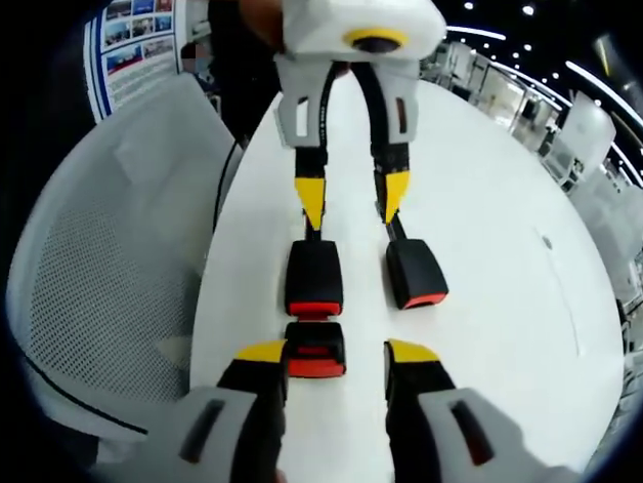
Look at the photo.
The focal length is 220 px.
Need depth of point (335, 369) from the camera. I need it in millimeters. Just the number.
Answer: 143
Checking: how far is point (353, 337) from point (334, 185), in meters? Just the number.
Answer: 0.214
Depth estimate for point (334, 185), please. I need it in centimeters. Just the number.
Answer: 31.1
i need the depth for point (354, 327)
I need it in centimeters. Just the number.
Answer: 19.0
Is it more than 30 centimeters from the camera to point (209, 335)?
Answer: nope
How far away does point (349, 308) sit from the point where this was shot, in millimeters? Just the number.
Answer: 201
